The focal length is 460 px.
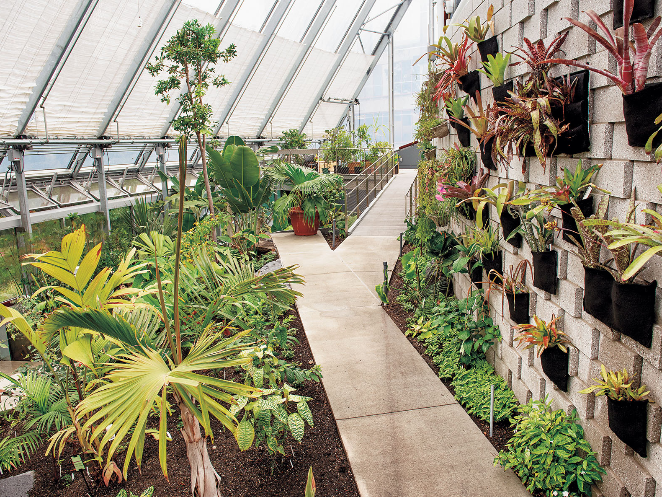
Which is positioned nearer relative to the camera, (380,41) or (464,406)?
(464,406)

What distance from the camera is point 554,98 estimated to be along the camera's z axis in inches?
80.7

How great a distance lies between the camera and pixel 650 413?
1.69 metres

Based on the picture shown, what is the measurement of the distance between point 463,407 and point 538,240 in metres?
1.25

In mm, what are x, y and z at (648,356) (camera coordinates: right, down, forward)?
(1167, 398, 1683)

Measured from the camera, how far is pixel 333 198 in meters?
8.56

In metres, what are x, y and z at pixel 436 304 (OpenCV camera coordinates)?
(0.97, 0.52, 4.22)

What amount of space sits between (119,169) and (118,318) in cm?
995

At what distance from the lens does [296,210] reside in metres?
8.41

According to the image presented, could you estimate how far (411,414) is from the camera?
292 centimetres

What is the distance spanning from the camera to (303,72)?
46.4 feet

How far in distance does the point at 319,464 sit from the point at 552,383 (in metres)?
1.33

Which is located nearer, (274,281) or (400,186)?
(274,281)

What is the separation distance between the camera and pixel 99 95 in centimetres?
782

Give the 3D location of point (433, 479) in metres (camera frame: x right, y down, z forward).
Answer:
(0.52, 1.17, 2.34)

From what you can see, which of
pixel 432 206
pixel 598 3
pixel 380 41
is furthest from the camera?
pixel 380 41

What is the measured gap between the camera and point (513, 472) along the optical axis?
2344mm

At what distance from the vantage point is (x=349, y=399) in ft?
10.3

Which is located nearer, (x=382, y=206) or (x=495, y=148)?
(x=495, y=148)

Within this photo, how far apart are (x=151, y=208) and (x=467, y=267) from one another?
22.9ft

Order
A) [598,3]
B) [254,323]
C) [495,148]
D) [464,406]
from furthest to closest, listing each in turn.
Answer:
[254,323] > [464,406] > [495,148] > [598,3]

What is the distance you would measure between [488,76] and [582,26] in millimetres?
1149

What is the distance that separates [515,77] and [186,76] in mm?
5647
